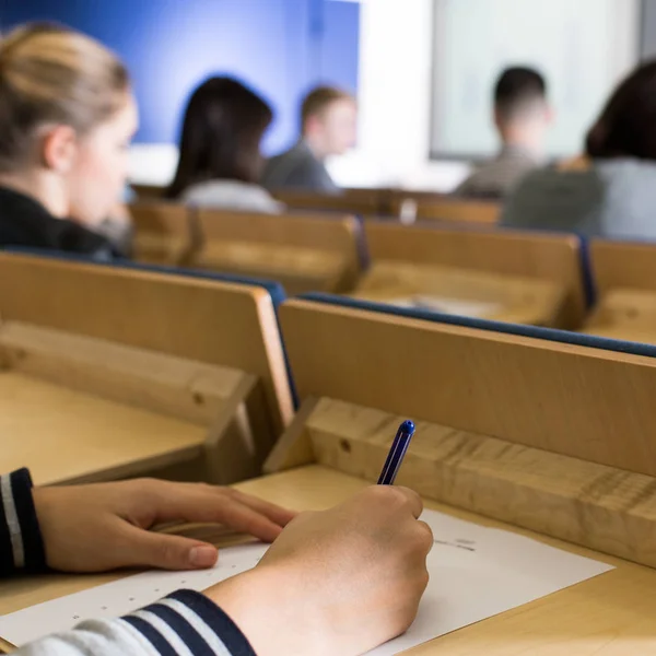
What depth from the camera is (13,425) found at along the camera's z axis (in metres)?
1.60

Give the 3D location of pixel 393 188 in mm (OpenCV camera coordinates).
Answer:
(350, -750, 5867)

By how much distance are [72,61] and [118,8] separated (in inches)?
226

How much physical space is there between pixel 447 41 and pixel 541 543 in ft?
26.2

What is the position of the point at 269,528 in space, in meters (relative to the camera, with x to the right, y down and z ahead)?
(-0.06, 0.20, 1.11)

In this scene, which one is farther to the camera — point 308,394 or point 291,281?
point 291,281

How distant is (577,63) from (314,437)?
676 cm

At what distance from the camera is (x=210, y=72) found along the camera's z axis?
8305 mm

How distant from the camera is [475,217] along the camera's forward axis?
4297mm

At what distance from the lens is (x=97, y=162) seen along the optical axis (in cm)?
236

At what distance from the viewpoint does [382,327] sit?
1.26 m

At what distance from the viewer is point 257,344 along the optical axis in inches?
58.5

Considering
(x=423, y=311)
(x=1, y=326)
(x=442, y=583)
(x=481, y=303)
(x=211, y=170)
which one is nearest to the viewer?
(x=442, y=583)

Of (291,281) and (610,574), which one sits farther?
(291,281)

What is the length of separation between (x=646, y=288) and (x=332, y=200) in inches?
115

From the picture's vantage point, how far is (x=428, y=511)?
3.92 ft

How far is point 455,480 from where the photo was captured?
1194mm

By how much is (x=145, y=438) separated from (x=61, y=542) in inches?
17.6

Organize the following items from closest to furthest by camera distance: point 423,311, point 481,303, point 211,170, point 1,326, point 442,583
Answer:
1. point 442,583
2. point 423,311
3. point 1,326
4. point 481,303
5. point 211,170

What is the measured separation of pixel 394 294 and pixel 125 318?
3.86ft

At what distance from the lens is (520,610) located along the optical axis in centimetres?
93

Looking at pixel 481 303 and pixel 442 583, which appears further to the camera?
pixel 481 303

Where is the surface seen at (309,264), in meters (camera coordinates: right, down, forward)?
(-0.05, -0.19, 3.26)
